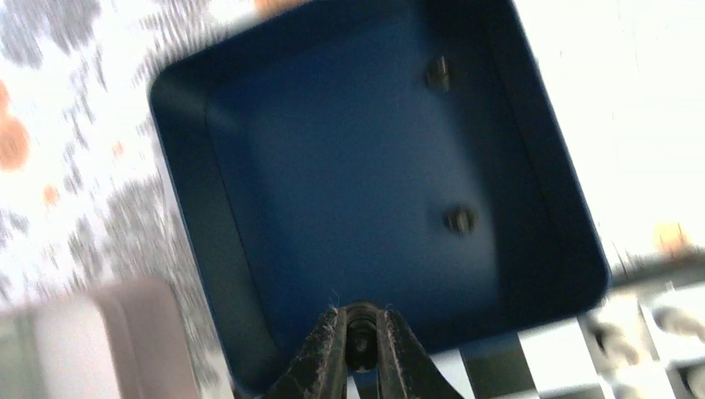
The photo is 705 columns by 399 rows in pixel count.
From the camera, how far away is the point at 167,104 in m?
0.20

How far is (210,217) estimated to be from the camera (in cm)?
20.9

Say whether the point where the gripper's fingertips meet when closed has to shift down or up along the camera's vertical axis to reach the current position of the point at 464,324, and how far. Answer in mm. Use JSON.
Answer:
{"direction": "down", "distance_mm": 40}

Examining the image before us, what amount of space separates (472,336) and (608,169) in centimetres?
12.2

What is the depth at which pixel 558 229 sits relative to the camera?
0.20 m

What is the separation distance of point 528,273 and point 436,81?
0.12 metres

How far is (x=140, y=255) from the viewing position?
9.94 inches

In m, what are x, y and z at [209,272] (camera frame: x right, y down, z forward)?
(-0.076, 0.039, 0.189)

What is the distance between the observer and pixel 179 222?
0.25 meters

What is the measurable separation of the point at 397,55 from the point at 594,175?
135mm

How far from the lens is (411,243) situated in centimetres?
22.0

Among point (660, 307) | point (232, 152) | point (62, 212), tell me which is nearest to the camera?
point (660, 307)

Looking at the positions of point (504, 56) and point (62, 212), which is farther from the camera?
point (62, 212)

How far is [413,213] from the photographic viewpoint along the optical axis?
221mm

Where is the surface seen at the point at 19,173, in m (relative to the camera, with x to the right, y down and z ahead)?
(-0.253, -0.019, 0.269)

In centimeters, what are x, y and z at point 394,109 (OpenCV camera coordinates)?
(2.5, -5.5, 22.3)

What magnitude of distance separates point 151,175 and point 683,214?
330mm

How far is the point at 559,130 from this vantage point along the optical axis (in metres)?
0.15

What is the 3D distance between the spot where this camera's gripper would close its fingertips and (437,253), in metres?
0.13

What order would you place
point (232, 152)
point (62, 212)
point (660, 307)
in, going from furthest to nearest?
point (62, 212) → point (232, 152) → point (660, 307)

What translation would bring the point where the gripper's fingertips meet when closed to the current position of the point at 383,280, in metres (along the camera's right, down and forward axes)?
(0.017, 0.016, 0.128)

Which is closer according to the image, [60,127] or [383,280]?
[383,280]

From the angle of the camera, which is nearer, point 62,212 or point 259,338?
point 259,338

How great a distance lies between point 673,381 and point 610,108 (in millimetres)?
148

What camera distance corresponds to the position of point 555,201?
18.8 centimetres

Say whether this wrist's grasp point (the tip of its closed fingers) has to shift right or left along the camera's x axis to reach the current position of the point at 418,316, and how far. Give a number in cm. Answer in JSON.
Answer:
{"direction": "right", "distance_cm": 3.8}

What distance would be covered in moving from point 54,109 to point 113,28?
0.246ft
